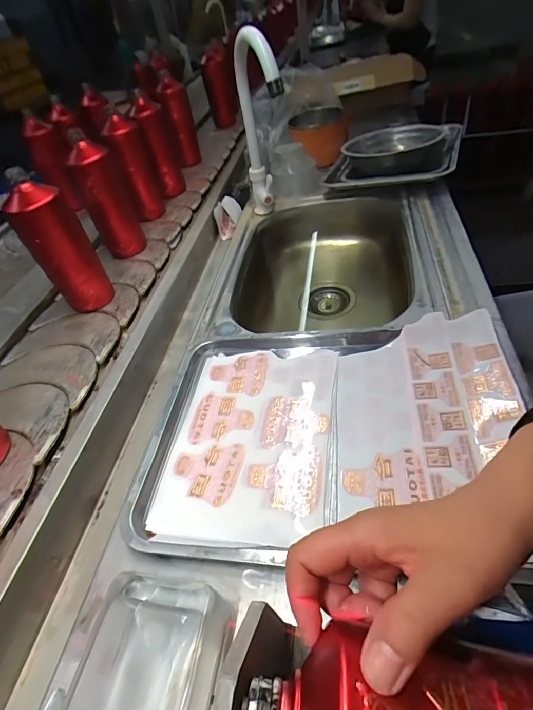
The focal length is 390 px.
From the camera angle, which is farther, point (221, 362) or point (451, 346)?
point (221, 362)

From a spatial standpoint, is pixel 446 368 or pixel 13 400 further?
pixel 13 400

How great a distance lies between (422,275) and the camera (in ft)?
1.888

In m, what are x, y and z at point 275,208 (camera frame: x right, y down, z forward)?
(0.021, -0.340, 0.894)

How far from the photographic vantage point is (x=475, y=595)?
16.9 centimetres

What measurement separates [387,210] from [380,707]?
83.8cm

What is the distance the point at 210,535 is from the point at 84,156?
0.630 metres

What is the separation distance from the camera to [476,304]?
52.3 centimetres

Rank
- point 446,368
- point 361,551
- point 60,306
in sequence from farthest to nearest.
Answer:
point 60,306
point 446,368
point 361,551

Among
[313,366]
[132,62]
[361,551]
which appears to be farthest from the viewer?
[132,62]

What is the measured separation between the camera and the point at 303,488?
37.9 centimetres

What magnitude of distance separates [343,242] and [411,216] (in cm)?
14.2

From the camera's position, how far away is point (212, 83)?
51.78 inches

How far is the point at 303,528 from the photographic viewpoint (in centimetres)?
34.9

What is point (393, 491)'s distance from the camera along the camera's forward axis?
0.361 meters

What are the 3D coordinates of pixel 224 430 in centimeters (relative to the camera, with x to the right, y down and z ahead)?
(-4.9, 8.8, 44.9)

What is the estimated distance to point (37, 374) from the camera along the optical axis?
0.547 meters

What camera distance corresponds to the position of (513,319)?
1190 mm

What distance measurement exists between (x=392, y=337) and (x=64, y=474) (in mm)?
414

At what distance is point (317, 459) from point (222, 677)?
9.03 inches

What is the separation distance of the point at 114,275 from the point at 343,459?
55.1 cm

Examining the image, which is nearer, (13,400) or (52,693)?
(52,693)

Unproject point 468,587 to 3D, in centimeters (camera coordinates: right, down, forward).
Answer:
(8.9, 10.2, 17.0)
